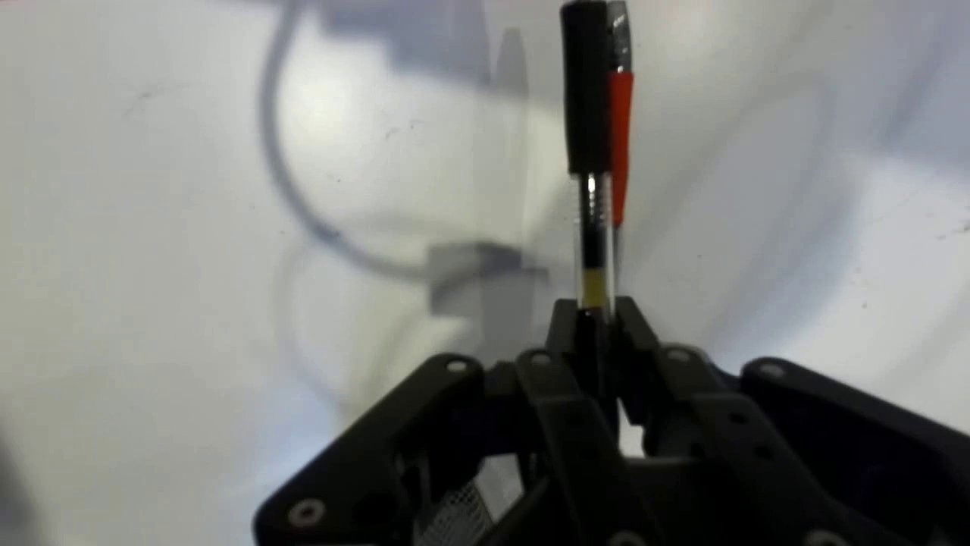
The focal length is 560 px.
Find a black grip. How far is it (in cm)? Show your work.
Pixel: (580, 95)
Edges: (565, 87), (608, 85)
Size in pixels = sqrt((608 - 565)^2 + (87 - 85)^2) = 43 px
Real size ≈ 1.1 cm
Depth = focal length * real size / size in pixels = 560 * 1.1 / 43 = 14.3 cm
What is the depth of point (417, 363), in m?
0.218
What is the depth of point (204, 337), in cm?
20.6
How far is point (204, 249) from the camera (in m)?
0.194
